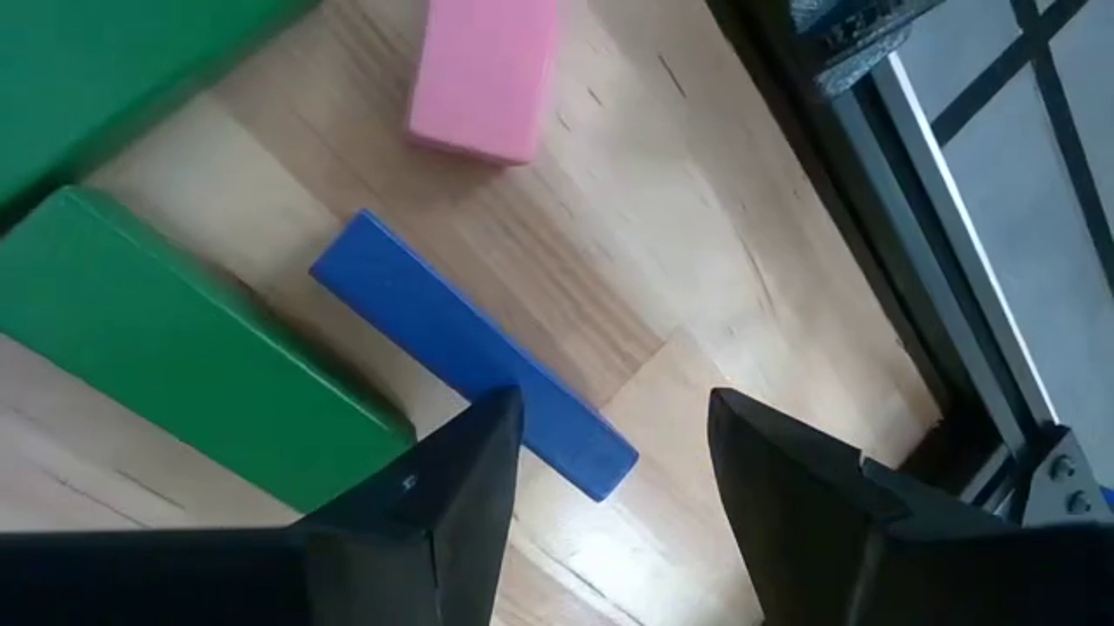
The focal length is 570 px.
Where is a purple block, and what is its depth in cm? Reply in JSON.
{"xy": [474, 378], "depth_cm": 10.7}
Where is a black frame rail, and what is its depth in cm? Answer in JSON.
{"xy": [836, 209], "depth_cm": 15.2}
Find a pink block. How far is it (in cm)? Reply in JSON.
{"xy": [484, 75], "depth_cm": 10.3}
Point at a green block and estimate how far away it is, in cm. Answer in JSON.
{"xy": [176, 355], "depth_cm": 9.3}
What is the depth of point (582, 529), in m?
0.148
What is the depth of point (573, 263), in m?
0.130
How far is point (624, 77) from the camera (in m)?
0.125
